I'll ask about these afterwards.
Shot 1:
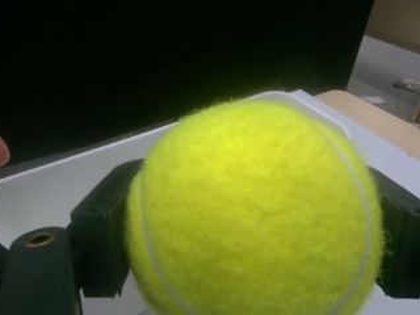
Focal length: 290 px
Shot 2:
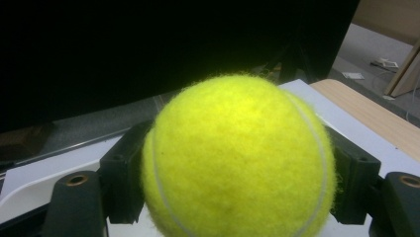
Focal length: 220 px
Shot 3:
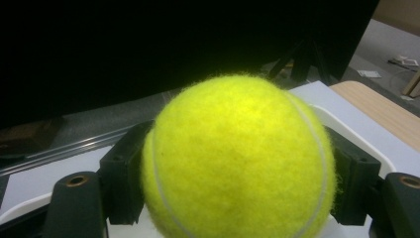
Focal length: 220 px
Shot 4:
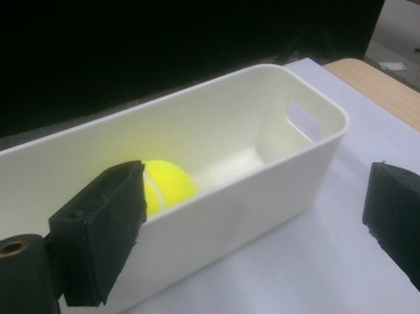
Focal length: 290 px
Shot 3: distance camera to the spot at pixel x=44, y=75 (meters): 0.89
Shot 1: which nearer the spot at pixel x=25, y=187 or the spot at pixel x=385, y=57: spot at pixel x=25, y=187
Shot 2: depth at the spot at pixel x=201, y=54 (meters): 1.11
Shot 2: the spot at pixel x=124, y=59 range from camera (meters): 0.97
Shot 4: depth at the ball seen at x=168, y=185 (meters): 0.20
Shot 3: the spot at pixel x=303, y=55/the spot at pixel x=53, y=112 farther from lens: spot at pixel x=303, y=55
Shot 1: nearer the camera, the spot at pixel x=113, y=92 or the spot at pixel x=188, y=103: spot at pixel x=113, y=92
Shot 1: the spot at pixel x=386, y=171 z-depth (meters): 0.33
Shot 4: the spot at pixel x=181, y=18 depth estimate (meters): 1.02
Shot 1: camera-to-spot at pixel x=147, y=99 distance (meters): 1.16
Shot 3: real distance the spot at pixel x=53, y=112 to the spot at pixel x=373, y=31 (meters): 2.72
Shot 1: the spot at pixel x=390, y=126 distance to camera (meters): 0.43
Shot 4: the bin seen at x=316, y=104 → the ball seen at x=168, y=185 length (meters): 0.12
